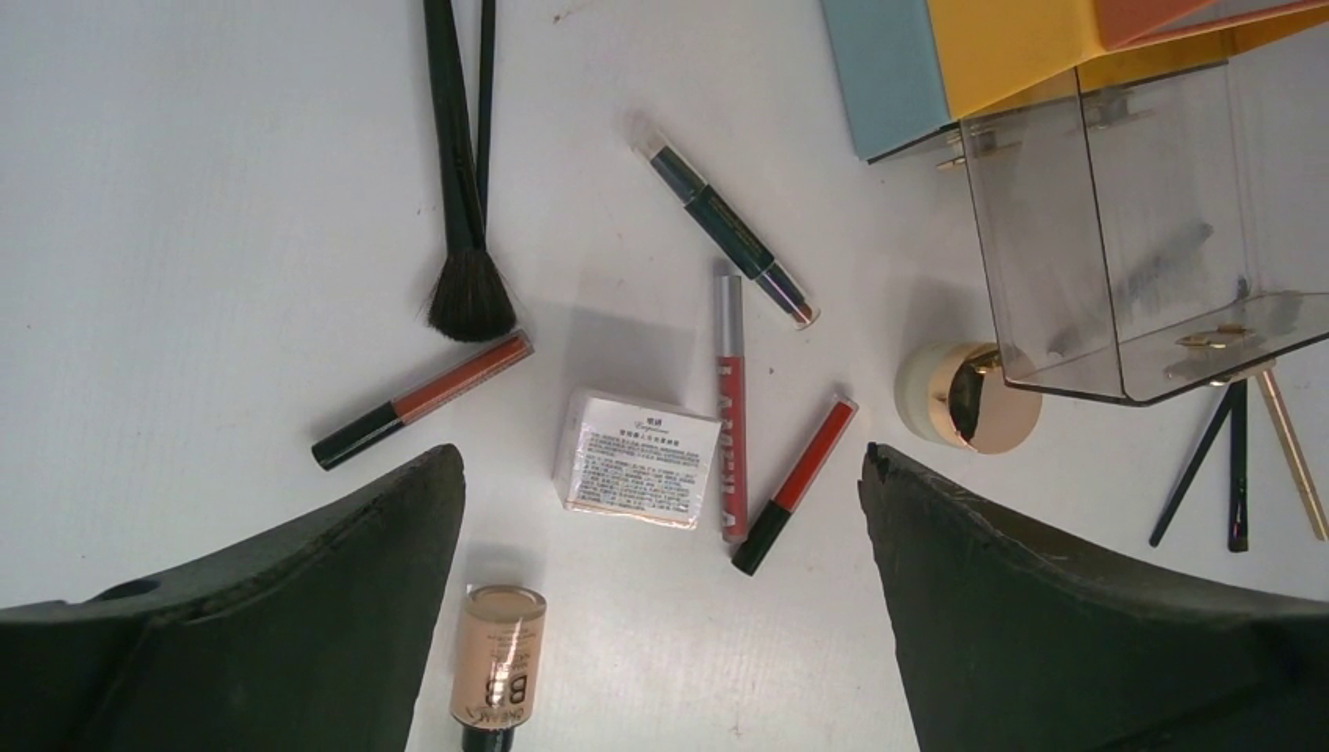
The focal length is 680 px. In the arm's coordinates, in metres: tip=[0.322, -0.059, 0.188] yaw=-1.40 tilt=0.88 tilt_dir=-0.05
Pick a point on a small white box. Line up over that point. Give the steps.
Small white box: pixel (633, 445)
Going straight down, the gripper lands at: (585, 413)
Error right in the picture ~ 0.019 m
Error up in the picture ~ -0.013 m
Picture right, in the arm's axes = (cos(yaw), sin(yaw)) = (cos(-1.40), sin(-1.40)) = (0.170, -0.985)
Picture up, in the arm's axes = (-sin(yaw), cos(yaw)) = (0.985, 0.170)
Move = error right * picture right + error up * picture up = 0.019 * (0.170, -0.985) + (-0.013) * (0.985, 0.170) = (-0.010, -0.021) m
New position = tip + move = (0.322, -0.059) + (-0.010, -0.021) = (0.312, -0.080) m
Length of the move = sqrt((-0.010)**2 + (-0.021)**2) = 0.023 m
Lined up already (within 0.02 m)? 0.023 >= 0.02, so no
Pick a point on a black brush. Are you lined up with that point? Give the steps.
Black brush: pixel (472, 314)
Going straight down, the gripper lands at: (585, 413)
Error right in the picture ~ -0.045 m
Error up in the picture ~ 0.041 m
Picture right, in the arm's axes = (cos(yaw), sin(yaw)) = (cos(-1.40), sin(-1.40)) = (0.170, -0.985)
Picture up, in the arm's axes = (-sin(yaw), cos(yaw)) = (0.985, 0.170)
Move = error right * picture right + error up * picture up = -0.045 * (0.170, -0.985) + 0.041 * (0.985, 0.170) = (0.033, 0.051) m
New position = tip + move = (0.322, -0.059) + (0.033, 0.051) = (0.355, -0.008) m
Length of the move = sqrt(0.033**2 + 0.051**2) = 0.061 m
Lined up (within 0.02 m)? 0.061 >= 0.02, so no
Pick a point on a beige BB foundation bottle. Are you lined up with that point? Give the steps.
Beige BB foundation bottle: pixel (500, 635)
Going straight down, the gripper lands at: (585, 413)
Error right in the picture ~ -0.034 m
Error up in the picture ~ -0.097 m
Picture right, in the arm's axes = (cos(yaw), sin(yaw)) = (cos(-1.40), sin(-1.40)) = (0.170, -0.985)
Picture up, in the arm's axes = (-sin(yaw), cos(yaw)) = (0.985, 0.170)
Move = error right * picture right + error up * picture up = -0.034 * (0.170, -0.985) + (-0.097) * (0.985, 0.170) = (-0.101, 0.017) m
New position = tip + move = (0.322, -0.059) + (-0.101, 0.017) = (0.221, -0.042) m
Length of the move = sqrt((-0.101)**2 + 0.017**2) = 0.102 m
Lined up (within 0.02 m)? 0.102 >= 0.02, so no
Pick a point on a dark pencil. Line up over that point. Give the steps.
Dark pencil: pixel (1224, 406)
Going straight down, the gripper lands at: (585, 413)
Error right in the picture ~ 0.408 m
Error up in the picture ~ -0.010 m
Picture right, in the arm's axes = (cos(yaw), sin(yaw)) = (cos(-1.40), sin(-1.40)) = (0.170, -0.985)
Picture up, in the arm's axes = (-sin(yaw), cos(yaw)) = (0.985, 0.170)
Move = error right * picture right + error up * picture up = 0.408 * (0.170, -0.985) + (-0.010) * (0.985, 0.170) = (0.060, -0.404) m
New position = tip + move = (0.322, -0.059) + (0.060, -0.404) = (0.382, -0.463) m
Length of the move = sqrt(0.060**2 + (-0.404)**2) = 0.408 m
Lined up already (within 0.02 m)? 0.408 >= 0.02, so no
